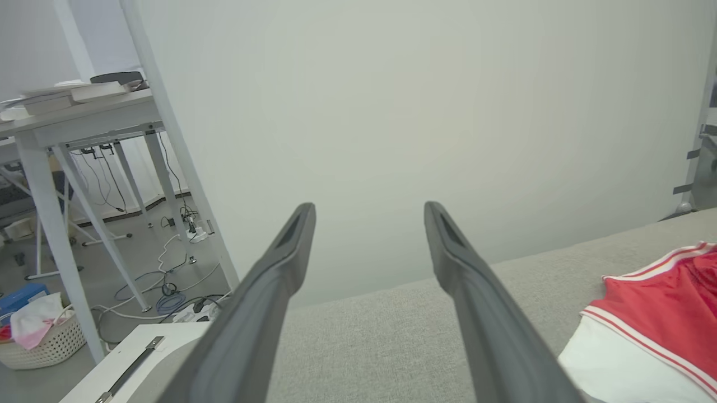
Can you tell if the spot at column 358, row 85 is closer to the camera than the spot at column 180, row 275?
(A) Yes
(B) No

A

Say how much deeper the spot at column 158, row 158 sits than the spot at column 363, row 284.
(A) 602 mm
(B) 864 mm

A

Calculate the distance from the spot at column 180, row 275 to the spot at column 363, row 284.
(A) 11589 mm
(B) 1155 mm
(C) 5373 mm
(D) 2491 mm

B

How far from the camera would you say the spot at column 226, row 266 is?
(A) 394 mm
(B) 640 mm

B

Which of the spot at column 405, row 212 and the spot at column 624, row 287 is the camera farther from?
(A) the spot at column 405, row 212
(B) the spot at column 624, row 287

A

